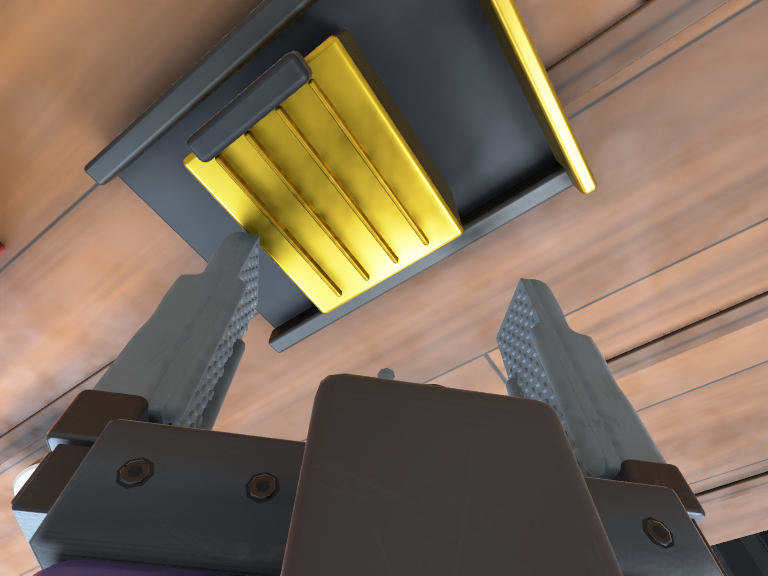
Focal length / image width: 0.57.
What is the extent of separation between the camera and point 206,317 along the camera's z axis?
0.108 m

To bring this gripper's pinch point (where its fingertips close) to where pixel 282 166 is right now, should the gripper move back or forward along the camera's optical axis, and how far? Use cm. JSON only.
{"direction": "back", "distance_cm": 2.4}

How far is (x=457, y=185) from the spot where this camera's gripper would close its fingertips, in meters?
0.054

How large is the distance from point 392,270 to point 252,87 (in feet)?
0.231

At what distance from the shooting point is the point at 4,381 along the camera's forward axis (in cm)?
25.9

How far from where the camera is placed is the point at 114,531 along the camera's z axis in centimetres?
5.6

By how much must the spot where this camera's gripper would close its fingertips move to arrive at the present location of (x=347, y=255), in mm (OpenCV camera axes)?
(-13, -11, -11)

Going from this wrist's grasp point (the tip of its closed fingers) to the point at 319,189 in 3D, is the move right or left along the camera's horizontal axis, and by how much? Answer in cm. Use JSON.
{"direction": "left", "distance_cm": 2.1}

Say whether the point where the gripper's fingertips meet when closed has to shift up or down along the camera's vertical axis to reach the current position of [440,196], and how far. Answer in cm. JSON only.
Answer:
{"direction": "up", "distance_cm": 2.9}

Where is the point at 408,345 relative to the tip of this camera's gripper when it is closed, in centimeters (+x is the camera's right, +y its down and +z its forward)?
(1.2, 3.0, 8.2)

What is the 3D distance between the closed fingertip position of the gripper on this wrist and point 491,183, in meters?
0.063

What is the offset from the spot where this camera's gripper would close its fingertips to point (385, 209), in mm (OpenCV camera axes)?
(0, -26, -17)

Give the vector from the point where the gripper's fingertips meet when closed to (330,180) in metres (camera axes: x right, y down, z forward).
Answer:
(-0.017, -0.033, -0.025)

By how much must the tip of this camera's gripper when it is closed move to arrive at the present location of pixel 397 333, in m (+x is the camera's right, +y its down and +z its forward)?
(0.006, 0.023, 0.077)

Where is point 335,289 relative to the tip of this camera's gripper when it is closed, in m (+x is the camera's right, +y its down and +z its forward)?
(-0.018, 0.000, -0.003)

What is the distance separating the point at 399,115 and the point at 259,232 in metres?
0.061

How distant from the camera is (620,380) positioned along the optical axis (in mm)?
251

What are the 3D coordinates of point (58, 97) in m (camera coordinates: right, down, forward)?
(-0.128, -0.075, 0.175)

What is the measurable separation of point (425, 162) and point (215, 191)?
6.8cm

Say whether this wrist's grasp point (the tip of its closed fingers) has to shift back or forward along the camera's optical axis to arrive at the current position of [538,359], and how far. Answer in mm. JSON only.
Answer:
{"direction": "back", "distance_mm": 29}
